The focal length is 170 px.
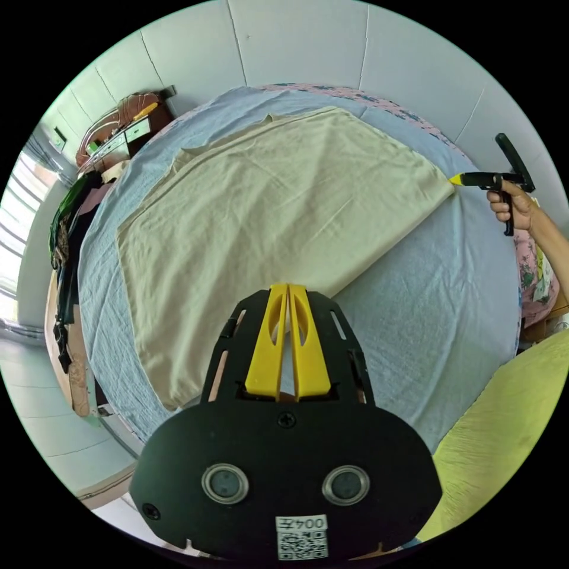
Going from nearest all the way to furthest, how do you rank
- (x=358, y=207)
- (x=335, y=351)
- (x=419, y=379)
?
(x=335, y=351) → (x=419, y=379) → (x=358, y=207)

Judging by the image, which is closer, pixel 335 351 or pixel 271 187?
pixel 335 351

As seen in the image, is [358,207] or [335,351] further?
[358,207]

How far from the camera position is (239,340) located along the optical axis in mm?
78

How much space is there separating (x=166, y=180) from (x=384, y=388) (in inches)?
25.46

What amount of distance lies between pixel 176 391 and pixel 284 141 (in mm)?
579

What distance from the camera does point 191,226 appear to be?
10.61 inches

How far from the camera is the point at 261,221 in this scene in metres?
0.259

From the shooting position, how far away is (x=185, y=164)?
30.9 cm

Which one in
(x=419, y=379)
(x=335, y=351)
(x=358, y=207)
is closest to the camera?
(x=335, y=351)

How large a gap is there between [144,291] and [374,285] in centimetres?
39.9

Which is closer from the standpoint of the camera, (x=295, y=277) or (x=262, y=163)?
(x=295, y=277)

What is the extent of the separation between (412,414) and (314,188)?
443 millimetres

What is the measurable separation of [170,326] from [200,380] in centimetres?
9.8

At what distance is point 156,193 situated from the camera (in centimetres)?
30.6

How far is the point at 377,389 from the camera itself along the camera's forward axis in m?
0.203

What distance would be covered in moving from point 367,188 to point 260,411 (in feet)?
1.229

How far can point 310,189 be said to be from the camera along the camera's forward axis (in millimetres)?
276

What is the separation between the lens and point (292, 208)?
0.262 m

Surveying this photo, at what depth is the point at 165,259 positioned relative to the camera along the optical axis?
0.846 feet

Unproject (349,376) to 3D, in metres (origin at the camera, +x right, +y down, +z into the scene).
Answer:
(0.028, 0.037, 0.064)

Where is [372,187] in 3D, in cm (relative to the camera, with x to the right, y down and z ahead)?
(17.6, -20.8, 27.5)

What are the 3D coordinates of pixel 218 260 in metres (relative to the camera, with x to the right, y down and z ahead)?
(-0.106, -0.046, 0.248)
